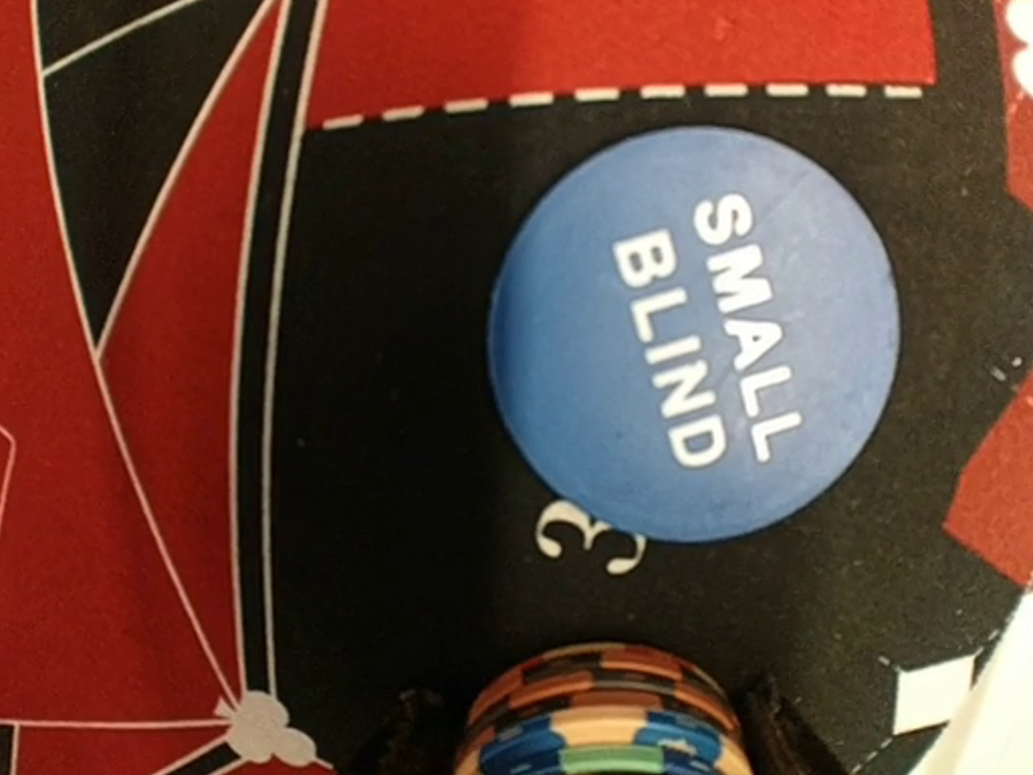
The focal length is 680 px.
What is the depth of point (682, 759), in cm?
6.7
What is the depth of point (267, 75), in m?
0.072
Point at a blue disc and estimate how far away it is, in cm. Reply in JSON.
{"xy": [697, 321], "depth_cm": 7.5}
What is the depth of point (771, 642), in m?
0.087
